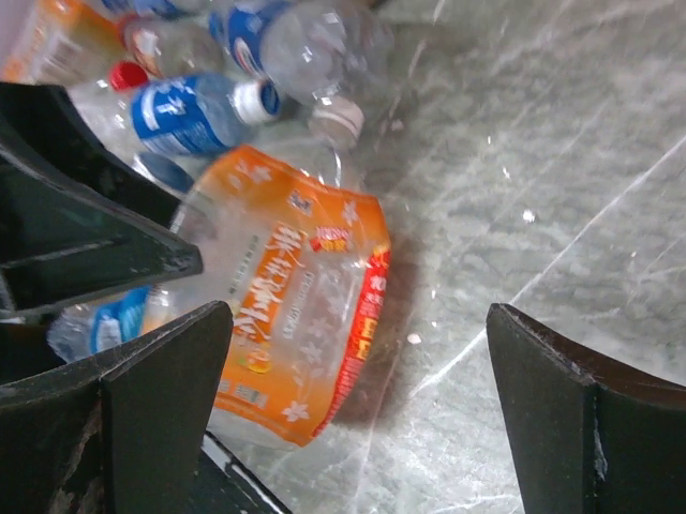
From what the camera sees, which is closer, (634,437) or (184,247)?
(634,437)

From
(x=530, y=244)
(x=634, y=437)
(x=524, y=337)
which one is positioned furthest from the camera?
(x=530, y=244)

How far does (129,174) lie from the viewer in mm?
276

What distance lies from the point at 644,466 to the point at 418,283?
0.714 ft

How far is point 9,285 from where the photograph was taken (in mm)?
206

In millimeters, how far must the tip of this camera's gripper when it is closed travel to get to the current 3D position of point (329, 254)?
109

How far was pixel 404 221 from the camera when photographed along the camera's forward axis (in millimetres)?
292

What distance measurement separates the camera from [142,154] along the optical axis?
37.4 cm

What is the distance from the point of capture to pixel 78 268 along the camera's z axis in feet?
0.715

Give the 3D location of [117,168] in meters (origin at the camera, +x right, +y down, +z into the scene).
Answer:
(-0.128, -0.050, 0.273)

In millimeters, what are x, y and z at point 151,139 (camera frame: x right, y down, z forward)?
(-154, -95, 387)

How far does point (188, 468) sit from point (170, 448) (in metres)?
0.013

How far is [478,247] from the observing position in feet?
0.855

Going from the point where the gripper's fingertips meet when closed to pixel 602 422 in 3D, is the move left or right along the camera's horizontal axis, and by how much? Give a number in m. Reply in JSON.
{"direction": "right", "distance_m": 0.037}

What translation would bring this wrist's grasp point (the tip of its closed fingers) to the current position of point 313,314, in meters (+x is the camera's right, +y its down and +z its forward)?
(-0.021, 0.012, 0.099)

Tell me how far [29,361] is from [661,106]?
0.499 metres

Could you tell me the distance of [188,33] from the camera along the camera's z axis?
40.9 cm

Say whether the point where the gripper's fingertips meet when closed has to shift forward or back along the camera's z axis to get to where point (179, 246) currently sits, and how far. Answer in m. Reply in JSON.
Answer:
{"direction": "forward", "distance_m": 0.076}

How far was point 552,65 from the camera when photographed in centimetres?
25.8

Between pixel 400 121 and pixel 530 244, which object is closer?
pixel 530 244

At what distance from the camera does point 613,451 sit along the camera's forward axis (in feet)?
0.225

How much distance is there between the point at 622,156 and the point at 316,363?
190 mm

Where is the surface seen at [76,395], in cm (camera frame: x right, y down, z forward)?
(-4.3, 2.2, 7.8)

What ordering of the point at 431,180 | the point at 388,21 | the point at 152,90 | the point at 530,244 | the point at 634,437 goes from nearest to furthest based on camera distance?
the point at 634,437, the point at 530,244, the point at 431,180, the point at 388,21, the point at 152,90

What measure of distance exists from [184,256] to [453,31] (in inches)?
8.79

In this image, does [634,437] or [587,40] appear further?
[587,40]

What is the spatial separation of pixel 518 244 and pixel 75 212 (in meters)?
0.216
